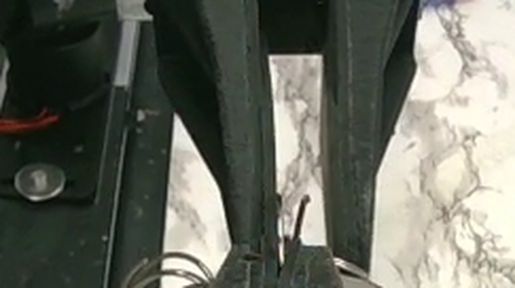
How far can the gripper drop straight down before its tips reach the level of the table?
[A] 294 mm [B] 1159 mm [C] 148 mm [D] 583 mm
A

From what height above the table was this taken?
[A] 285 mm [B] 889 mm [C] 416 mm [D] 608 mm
C

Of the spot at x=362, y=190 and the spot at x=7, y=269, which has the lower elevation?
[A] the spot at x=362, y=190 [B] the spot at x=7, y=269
B

